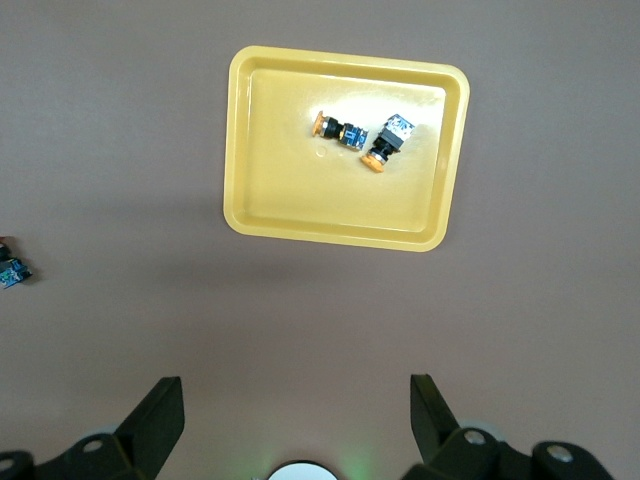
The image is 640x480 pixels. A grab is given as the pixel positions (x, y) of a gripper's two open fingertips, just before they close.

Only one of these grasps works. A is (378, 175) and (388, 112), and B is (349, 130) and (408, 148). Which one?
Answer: A

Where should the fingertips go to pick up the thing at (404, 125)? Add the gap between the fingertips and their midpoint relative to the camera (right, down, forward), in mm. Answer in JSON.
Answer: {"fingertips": [[382, 175], [388, 112]], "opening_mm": 90, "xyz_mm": [92, -142, 563]}

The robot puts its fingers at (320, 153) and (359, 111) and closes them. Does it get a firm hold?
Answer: Yes

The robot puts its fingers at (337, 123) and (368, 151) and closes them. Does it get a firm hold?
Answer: No

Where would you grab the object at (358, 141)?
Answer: [[334, 149], [344, 115]]

